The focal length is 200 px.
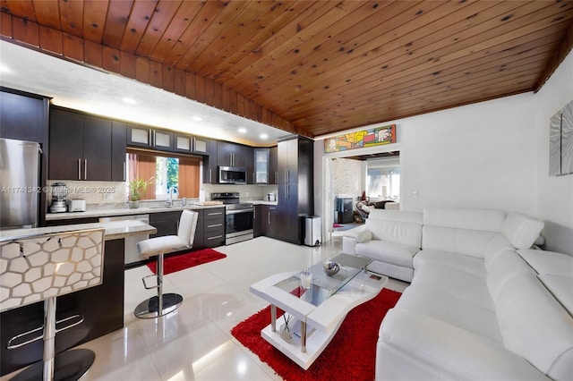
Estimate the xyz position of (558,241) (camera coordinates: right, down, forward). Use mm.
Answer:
(2514, 468, 1866)

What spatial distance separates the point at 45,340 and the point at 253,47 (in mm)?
2615

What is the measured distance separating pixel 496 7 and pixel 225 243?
4730 mm

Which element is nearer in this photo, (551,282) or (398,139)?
(551,282)

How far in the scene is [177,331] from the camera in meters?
1.78

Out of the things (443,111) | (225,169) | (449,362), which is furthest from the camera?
(225,169)

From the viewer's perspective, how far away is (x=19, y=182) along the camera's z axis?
2354 millimetres

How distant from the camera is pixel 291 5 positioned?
1453 mm

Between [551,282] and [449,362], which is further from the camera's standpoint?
[551,282]

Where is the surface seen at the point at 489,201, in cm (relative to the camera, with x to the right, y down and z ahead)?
(279, 15, 277)

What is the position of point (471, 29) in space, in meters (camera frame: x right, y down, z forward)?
(1.48, -1.29, 1.61)

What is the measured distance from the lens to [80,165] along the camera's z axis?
117 inches

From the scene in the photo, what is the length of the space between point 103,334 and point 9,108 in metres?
2.81

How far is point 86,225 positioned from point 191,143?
8.70 ft

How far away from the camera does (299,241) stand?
4426mm

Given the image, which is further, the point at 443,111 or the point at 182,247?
the point at 443,111

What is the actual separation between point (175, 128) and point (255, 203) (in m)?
2.35

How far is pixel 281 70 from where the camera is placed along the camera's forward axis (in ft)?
7.27

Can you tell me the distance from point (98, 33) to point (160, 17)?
64 centimetres

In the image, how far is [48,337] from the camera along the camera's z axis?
124cm

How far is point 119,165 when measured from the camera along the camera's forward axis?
335 centimetres

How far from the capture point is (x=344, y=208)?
725 cm

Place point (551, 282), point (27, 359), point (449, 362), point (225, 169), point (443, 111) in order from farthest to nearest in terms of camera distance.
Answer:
point (225, 169) > point (443, 111) > point (27, 359) > point (551, 282) > point (449, 362)
